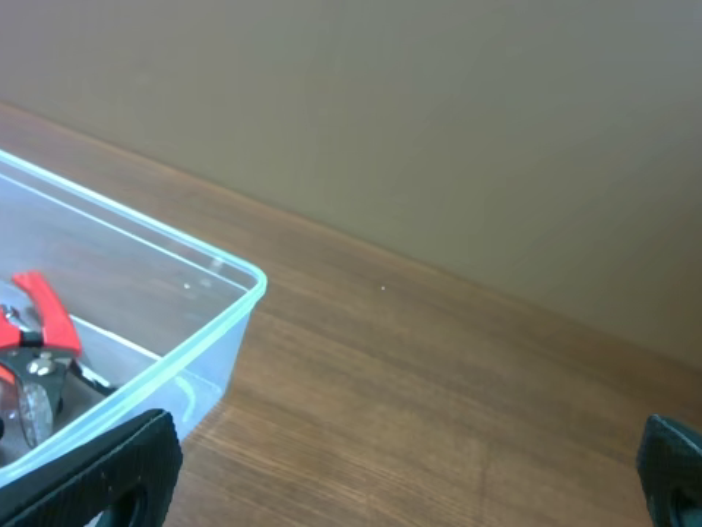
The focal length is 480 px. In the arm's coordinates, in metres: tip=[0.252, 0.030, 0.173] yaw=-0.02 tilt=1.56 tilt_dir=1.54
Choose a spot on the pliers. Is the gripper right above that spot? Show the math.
Pliers: at (10, 330)
Going straight down, the gripper lands: below the picture
Gap right in the picture ≈ -0.194 m
Gap up in the picture ≈ 0.162 m
Picture right, in the arm's axes = (cos(yaw), sin(yaw)) = (cos(-0.02), sin(-0.02)) = (1.000, -0.020)
Picture up, in the arm's axes = (-sin(yaw), cos(yaw)) = (0.020, 1.000)
Move = gap right × picture right + gap up × picture up = -0.194 × (1.000, -0.020) + 0.162 × (0.020, 1.000) = (-0.191, 0.166) m
Target = tip + move = (0.252, 0.030) + (-0.191, 0.166) = (0.061, 0.196) m
Length of the move = √((-0.191)² + 0.166²) = 0.253 m
Lined up (within 0.02 m)? 0.253 ≥ 0.02, so no
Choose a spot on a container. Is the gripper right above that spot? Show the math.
Container: at (230, 316)
Going straight down, the gripper lands: below the picture
Gap right in the picture ≈ -0.069 m
Gap up in the picture ≈ 0.143 m
Picture right, in the arm's axes = (cos(yaw), sin(yaw)) = (cos(-0.02), sin(-0.02)) = (1.000, -0.020)
Picture up, in the arm's axes = (-sin(yaw), cos(yaw)) = (0.020, 1.000)
Move = gap right × picture right + gap up × picture up = -0.069 × (1.000, -0.020) + 0.143 × (0.020, 1.000) = (-0.066, 0.144) m
Target = tip + move = (0.252, 0.030) + (-0.066, 0.144) = (0.186, 0.174) m
Length of the move = √((-0.066)² + 0.144²) = 0.158 m
Lined up (within 0.02 m)? 0.158 ≥ 0.02, so no
